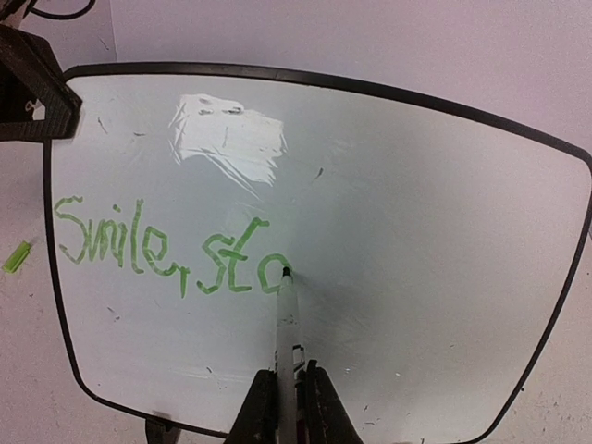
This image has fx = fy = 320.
1. Report the depth value at the spot at pixel x=149, y=187. (Unit: meters)
0.129
2. From where the camera stands, is the spot at pixel x=94, y=407 or the spot at pixel x=204, y=150 closer?
spot at pixel x=204, y=150
3. How far back is the spot at pixel x=514, y=365 relative to the spot at pixel x=240, y=147, as seen by the camera (meters)?
0.025
4. The spot at pixel x=499, y=224 — depth (meters)?
0.126
